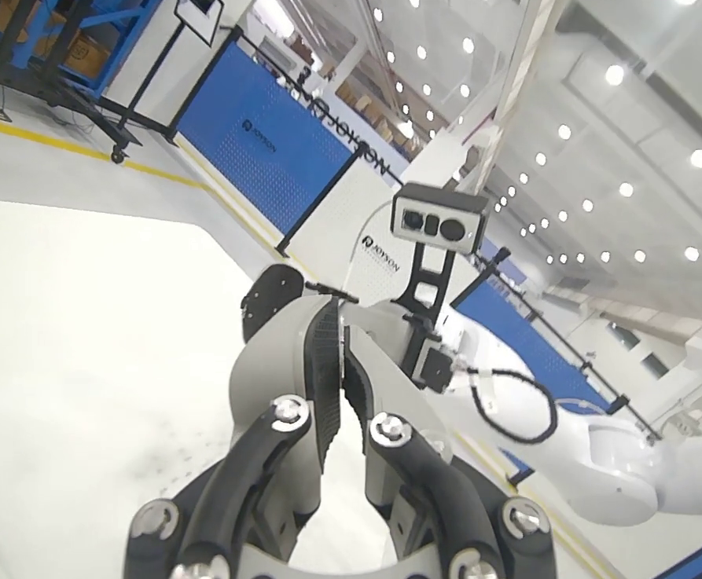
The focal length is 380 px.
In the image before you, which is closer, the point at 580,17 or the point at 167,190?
the point at 167,190

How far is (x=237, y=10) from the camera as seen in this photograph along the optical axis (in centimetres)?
323.3

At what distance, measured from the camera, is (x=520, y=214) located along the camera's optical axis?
6.561m

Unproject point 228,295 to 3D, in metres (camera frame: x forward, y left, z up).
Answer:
(0.628, 0.204, -0.011)

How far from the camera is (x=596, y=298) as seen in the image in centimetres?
610.0

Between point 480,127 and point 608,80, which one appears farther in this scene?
point 480,127

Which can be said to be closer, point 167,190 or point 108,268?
point 108,268

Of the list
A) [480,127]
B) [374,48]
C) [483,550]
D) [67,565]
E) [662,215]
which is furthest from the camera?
[374,48]

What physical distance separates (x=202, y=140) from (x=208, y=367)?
363.0 centimetres

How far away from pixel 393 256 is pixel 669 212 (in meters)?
3.952

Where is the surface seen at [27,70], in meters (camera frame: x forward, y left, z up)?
(2.046, 1.771, 1.207)

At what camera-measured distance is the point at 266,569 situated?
5.5 cm

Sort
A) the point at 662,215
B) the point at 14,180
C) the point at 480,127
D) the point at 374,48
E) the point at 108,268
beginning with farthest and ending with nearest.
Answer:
the point at 374,48
the point at 480,127
the point at 662,215
the point at 14,180
the point at 108,268

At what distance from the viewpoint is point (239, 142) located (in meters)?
3.482

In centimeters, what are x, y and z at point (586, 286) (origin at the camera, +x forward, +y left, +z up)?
(646.7, -409.3, 6.1)

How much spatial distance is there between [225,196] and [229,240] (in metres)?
0.884

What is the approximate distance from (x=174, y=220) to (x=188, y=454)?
237.6cm

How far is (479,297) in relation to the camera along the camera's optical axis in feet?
10.416

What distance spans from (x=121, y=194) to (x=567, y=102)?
5049 mm

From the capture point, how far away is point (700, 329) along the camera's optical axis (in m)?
5.172

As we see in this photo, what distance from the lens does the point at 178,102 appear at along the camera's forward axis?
3495 millimetres

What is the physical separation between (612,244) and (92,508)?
7.447 meters

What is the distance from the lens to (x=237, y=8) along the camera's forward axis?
3.213 meters
